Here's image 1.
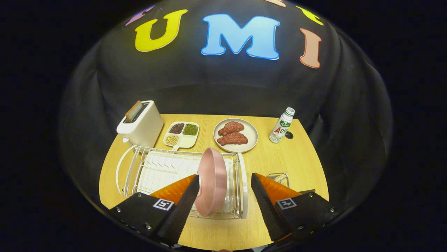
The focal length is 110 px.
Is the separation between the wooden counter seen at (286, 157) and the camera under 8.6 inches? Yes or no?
no
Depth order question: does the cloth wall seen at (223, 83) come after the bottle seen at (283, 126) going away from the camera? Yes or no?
yes
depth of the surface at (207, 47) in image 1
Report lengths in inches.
15.0 inches
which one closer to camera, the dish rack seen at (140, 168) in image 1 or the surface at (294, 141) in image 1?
the dish rack seen at (140, 168) in image 1
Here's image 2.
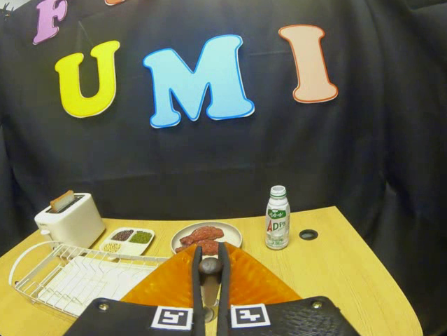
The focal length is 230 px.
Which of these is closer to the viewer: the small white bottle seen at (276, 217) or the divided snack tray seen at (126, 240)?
the small white bottle
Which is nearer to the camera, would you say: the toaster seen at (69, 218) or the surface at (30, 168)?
the toaster seen at (69, 218)
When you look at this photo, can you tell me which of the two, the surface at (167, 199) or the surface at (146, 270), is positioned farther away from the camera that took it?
the surface at (167, 199)
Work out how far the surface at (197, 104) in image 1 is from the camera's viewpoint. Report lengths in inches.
24.5 inches
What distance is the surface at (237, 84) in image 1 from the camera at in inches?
20.8 inches
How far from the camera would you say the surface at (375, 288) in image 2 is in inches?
13.1 inches
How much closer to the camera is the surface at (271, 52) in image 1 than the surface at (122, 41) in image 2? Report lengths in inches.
10.8 inches
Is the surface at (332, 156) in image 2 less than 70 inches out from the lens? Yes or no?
yes
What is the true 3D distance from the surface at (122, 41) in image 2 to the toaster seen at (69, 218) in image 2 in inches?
28.2 inches
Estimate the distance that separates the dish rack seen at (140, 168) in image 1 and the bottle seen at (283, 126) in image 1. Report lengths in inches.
24.5 inches
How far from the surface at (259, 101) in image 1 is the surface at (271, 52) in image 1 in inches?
12.5 inches
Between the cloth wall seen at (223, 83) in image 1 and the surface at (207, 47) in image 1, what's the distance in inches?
9.2 inches
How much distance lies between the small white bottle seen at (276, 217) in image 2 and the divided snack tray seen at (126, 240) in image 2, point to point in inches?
18.3 inches
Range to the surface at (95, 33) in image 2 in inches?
25.2 inches
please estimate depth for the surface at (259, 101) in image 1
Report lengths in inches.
23.6 inches
